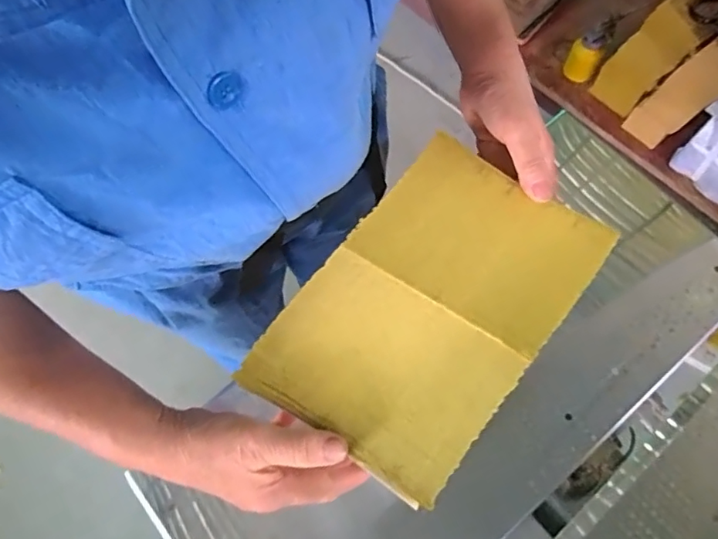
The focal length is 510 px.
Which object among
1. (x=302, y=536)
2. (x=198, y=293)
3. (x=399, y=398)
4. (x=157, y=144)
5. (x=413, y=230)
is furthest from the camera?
(x=198, y=293)

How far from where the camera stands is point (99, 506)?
1203 mm

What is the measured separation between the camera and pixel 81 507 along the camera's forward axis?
3.892 feet

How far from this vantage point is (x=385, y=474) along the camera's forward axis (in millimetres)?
343

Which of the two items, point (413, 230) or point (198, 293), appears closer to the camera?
point (413, 230)

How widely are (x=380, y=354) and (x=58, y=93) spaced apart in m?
0.252

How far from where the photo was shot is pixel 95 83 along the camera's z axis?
0.188 metres

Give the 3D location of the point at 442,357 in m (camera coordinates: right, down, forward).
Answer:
(0.059, 0.062, 0.363)

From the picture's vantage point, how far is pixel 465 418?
350 mm

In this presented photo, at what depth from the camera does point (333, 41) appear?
0.227m

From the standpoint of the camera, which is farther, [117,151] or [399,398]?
[399,398]

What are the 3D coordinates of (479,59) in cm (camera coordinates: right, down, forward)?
(9.4, -16.4, 40.1)

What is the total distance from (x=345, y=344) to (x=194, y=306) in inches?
10.13

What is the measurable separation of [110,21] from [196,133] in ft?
0.163

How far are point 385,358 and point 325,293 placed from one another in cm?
6.6

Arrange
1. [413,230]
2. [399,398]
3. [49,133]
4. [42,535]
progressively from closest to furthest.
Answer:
[49,133] → [399,398] → [413,230] → [42,535]

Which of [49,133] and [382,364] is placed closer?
[49,133]

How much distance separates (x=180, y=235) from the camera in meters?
0.256

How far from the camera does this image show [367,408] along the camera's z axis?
1.158ft

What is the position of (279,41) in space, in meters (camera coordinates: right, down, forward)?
(-0.032, -0.093, 0.209)

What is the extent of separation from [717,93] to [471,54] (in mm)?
647

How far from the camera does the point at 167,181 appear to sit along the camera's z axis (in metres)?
0.221
